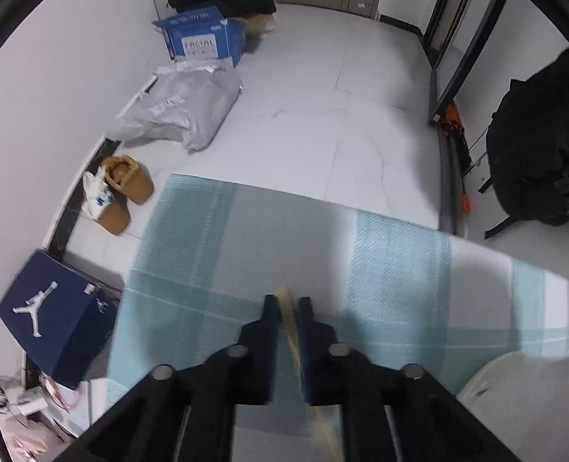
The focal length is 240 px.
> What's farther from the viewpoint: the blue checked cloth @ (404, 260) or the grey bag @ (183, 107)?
the grey bag
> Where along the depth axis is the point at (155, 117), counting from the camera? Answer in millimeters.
569 millimeters
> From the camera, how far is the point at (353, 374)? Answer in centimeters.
6.2 centimeters
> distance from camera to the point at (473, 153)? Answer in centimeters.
61.9 centimeters
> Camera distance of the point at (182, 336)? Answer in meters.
0.109 meters
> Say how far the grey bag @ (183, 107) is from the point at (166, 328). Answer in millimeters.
667 millimeters
